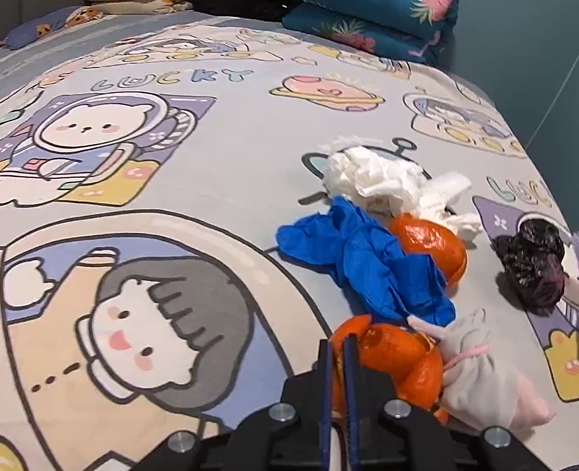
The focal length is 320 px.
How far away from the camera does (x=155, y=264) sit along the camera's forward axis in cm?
18.2

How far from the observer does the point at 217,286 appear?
0.588 feet

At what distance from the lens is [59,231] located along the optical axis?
0.183m

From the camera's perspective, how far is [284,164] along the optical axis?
298 mm

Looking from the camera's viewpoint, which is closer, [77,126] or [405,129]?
[77,126]

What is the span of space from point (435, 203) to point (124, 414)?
26.2cm

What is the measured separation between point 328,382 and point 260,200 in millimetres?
182

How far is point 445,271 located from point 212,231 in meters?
0.161

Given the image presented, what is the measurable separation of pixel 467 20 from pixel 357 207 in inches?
61.53

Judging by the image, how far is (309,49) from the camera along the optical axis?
2.265ft

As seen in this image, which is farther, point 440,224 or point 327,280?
point 440,224

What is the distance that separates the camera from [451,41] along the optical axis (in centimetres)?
121.3

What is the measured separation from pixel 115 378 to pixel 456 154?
45.0 cm

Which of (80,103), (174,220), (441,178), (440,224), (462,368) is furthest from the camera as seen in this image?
(80,103)

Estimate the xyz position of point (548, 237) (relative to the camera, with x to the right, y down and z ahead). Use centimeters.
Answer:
(21.3, -0.4, 20.4)

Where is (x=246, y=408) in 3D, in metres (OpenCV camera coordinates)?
(-0.022, 0.076, 0.128)

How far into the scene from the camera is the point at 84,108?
0.334 meters

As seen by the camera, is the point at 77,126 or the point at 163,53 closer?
the point at 77,126

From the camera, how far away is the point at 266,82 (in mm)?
456

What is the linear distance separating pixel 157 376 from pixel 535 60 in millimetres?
1809

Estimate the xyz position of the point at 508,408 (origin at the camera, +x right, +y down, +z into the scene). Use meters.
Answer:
(0.087, 0.069, 0.094)

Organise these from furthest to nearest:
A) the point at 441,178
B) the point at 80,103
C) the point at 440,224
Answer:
the point at 80,103 → the point at 441,178 → the point at 440,224

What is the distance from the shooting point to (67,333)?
132 millimetres
